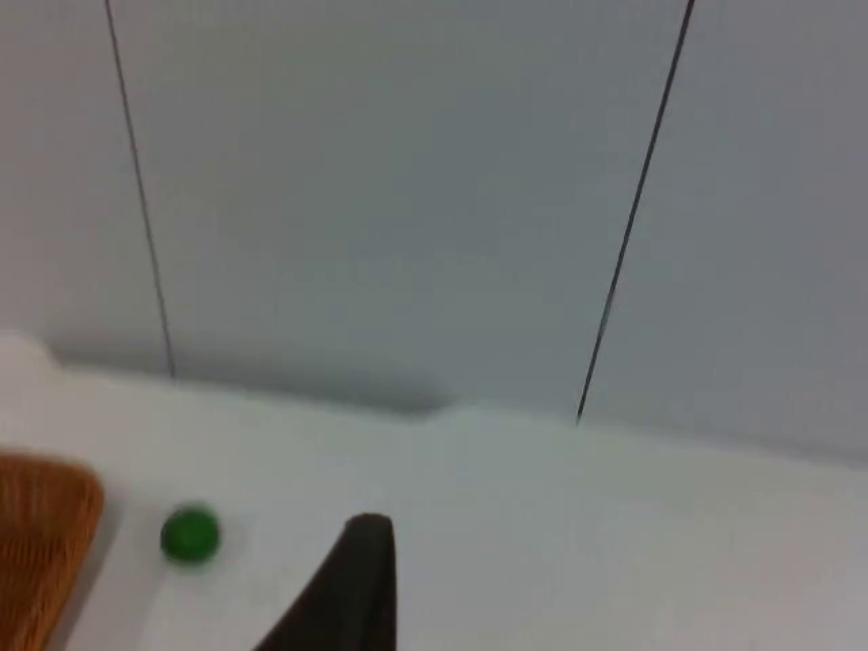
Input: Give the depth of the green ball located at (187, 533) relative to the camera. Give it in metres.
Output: 0.622 metres.
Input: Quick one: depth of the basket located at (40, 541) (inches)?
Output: 25.0 inches.
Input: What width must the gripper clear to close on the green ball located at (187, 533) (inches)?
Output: 1.7 inches.
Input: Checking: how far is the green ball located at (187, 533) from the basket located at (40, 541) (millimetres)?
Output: 117 millimetres.
